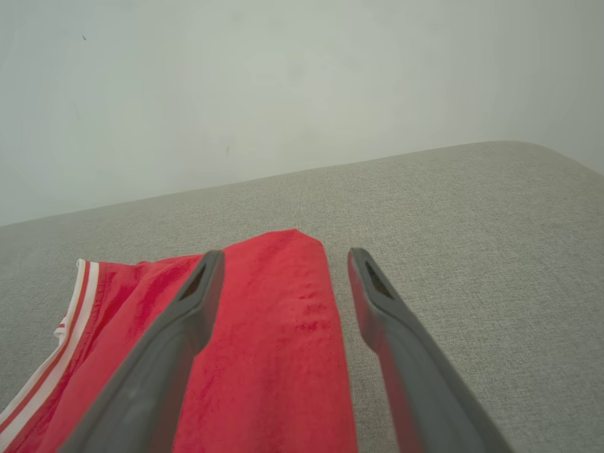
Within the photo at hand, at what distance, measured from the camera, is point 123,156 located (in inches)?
25.31

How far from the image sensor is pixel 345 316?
220mm

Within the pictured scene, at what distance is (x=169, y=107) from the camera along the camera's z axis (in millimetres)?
597

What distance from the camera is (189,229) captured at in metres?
0.36

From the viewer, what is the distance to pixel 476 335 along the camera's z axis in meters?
0.19

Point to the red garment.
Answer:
(271, 339)

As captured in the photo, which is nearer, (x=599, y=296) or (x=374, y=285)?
(x=374, y=285)

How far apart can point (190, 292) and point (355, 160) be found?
60.5cm

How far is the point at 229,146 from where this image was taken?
0.64m

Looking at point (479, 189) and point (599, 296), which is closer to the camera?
point (599, 296)

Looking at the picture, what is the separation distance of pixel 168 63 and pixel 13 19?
0.27 metres

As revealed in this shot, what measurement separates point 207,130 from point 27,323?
455 mm

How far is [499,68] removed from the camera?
575 mm

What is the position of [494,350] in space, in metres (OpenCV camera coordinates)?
(0.120, 0.076, 0.185)

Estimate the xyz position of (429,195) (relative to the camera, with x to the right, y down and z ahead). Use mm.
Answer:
(138, -33, 340)

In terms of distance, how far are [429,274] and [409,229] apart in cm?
6.2

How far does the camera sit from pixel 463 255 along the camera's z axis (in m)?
0.25

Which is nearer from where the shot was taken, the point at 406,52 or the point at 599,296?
the point at 599,296
